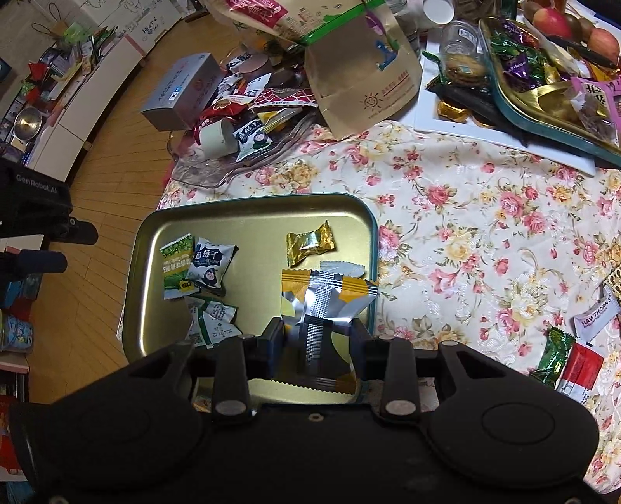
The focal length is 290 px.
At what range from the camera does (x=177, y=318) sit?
0.30m

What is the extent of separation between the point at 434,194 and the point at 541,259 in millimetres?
128

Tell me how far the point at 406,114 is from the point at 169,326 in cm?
36.6

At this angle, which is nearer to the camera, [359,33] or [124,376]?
[124,376]

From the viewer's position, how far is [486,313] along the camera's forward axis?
222 millimetres

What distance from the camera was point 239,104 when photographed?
0.33m

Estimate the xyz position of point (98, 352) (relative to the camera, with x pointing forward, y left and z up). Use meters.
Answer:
(0.762, 0.776, -0.344)

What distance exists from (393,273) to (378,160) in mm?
115

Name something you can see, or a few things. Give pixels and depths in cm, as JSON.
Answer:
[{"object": "gold tin tray", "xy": [248, 217], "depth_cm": 31.2}, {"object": "gold-wrapped candy", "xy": [309, 243], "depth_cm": 27.7}, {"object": "blueberry packet", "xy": [210, 266], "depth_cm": 29.2}, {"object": "orange-and-silver snack packet", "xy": [324, 301], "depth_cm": 13.3}, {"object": "floral-clothed worktop", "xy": [466, 217], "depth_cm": 25.1}]

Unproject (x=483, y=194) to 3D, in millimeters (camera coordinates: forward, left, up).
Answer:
(252, -166, 62)

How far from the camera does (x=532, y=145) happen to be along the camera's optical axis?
228 mm

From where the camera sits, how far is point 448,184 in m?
0.27

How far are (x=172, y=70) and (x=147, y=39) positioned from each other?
1.74m

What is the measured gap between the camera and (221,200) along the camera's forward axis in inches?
13.28

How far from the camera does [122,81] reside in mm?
1251

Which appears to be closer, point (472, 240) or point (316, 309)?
point (316, 309)

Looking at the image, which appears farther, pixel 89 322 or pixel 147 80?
pixel 147 80

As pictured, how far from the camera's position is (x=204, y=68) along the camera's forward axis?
343 millimetres
